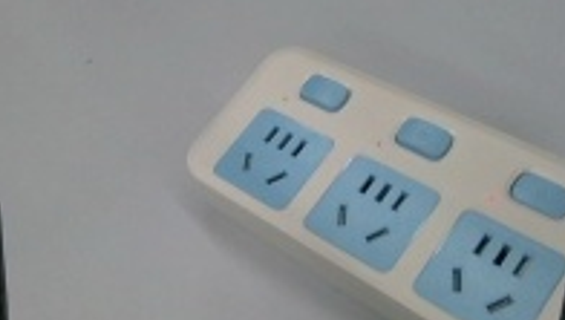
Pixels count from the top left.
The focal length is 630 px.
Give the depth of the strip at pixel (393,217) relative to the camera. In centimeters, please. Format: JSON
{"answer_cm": 21.0}
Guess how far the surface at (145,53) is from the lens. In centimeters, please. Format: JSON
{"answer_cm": 31.5}
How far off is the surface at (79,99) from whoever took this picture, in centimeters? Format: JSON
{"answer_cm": 30.8}
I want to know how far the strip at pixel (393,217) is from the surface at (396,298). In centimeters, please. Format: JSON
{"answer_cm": 2.8}
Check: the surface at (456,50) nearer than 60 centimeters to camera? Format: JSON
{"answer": true}
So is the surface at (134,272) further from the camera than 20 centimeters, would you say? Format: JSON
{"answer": true}
